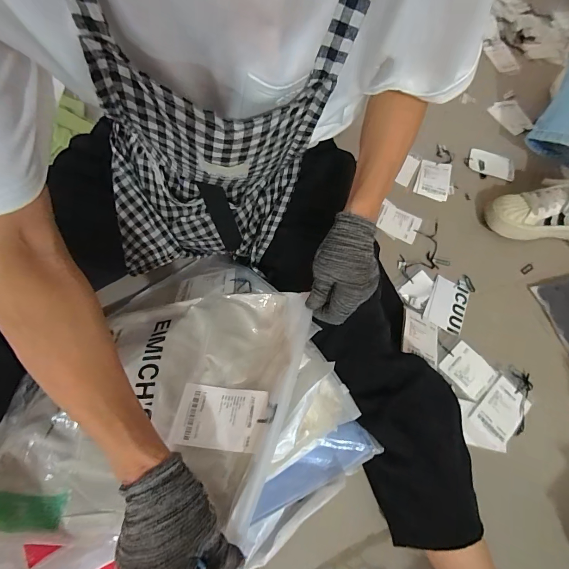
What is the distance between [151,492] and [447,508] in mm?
341

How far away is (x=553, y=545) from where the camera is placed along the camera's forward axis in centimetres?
47.6

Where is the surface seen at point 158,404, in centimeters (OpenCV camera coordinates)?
(-15.4, 14.6, 39.5)

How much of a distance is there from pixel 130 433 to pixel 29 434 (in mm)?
240

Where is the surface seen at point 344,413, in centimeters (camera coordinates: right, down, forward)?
(7.5, 16.2, 40.5)

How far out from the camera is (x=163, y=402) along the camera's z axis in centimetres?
39.5

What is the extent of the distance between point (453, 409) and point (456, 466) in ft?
0.27

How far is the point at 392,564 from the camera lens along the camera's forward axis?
1.442 ft

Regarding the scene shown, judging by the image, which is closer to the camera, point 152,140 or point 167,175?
point 152,140

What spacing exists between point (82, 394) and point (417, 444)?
0.38m

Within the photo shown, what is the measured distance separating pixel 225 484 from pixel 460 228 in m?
0.64

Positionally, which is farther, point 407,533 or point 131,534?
point 407,533

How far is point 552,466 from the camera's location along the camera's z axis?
0.52 meters

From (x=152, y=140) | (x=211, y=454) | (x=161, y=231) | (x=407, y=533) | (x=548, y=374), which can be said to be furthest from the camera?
(x=548, y=374)

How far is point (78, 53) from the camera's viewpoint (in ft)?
0.72

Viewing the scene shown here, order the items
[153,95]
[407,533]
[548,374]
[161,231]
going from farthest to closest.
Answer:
[548,374] → [161,231] → [407,533] → [153,95]

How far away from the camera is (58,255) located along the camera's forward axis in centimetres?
27.7

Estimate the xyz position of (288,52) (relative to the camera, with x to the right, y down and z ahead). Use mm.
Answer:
(3, -160, 222)

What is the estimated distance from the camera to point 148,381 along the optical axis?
41.5 centimetres

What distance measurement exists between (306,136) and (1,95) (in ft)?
0.81

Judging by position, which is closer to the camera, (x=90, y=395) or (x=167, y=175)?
(x=90, y=395)

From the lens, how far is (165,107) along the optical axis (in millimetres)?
253

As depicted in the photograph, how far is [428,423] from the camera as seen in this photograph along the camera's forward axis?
429 mm
